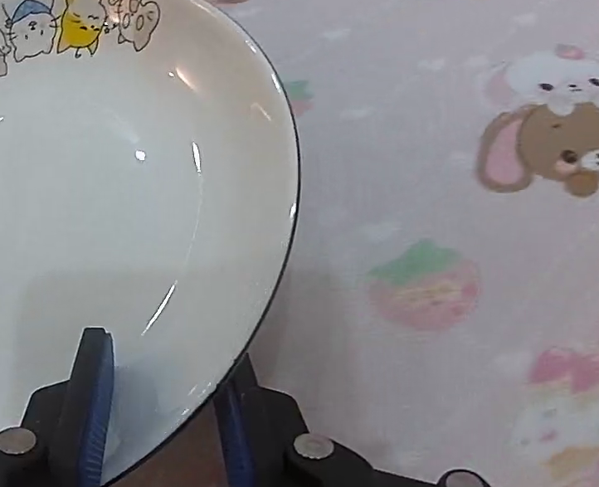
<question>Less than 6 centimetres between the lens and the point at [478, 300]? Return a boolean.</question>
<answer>False</answer>
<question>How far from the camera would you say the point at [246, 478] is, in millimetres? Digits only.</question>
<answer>76</answer>
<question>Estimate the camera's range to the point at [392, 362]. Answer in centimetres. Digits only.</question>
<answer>12.8</answer>
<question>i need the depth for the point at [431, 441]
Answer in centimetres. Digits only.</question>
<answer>11.8</answer>
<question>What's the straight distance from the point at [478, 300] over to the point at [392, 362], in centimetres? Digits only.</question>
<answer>2.9</answer>
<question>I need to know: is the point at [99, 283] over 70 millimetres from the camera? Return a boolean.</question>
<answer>True</answer>
